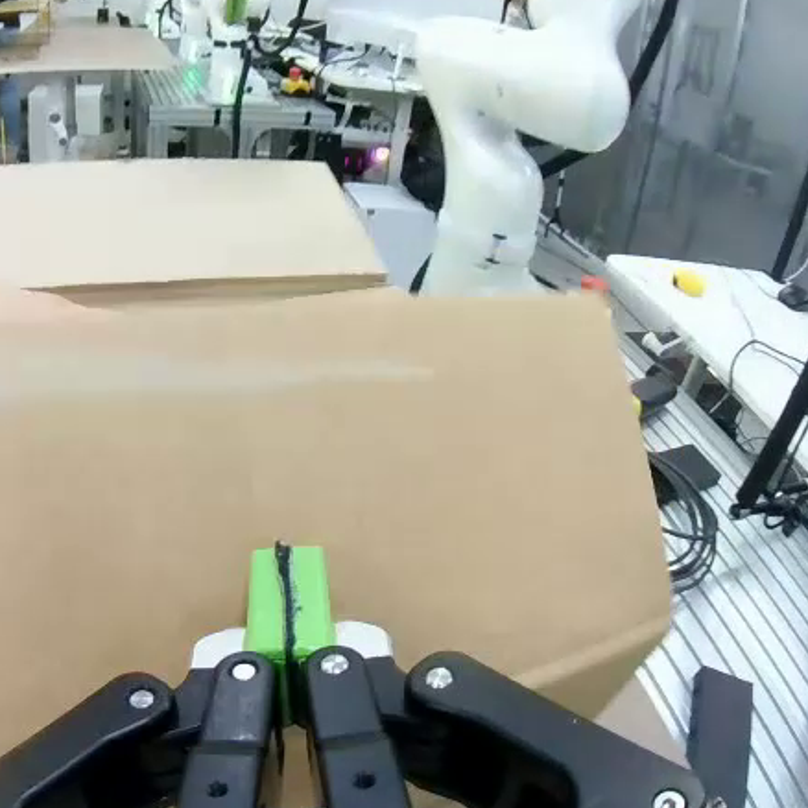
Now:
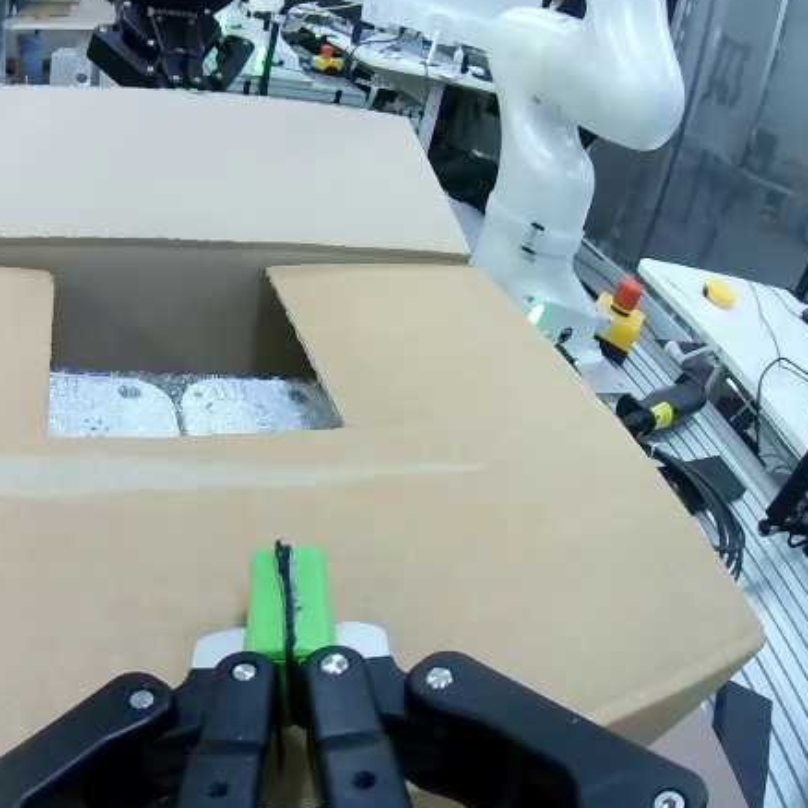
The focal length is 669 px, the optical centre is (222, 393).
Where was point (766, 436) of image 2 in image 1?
[748, 421]
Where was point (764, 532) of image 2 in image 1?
[735, 515]
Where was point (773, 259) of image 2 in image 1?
[754, 241]
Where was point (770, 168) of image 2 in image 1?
[747, 151]
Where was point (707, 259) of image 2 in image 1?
[690, 246]
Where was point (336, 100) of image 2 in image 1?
[306, 122]
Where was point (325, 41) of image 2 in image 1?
[293, 63]
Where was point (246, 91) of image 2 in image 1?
[215, 122]
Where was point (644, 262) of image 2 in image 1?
[612, 259]
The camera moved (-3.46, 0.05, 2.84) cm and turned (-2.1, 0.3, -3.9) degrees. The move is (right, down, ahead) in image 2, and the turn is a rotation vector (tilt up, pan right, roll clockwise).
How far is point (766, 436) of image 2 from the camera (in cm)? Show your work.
In image 1: (748, 421)
Lens distortion: too large to triangulate
Estimated depth ≈ 69.2 cm
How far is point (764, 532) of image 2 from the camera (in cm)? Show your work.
In image 1: (735, 515)
Lens distortion: too large to triangulate
Estimated depth ≈ 45.8 cm
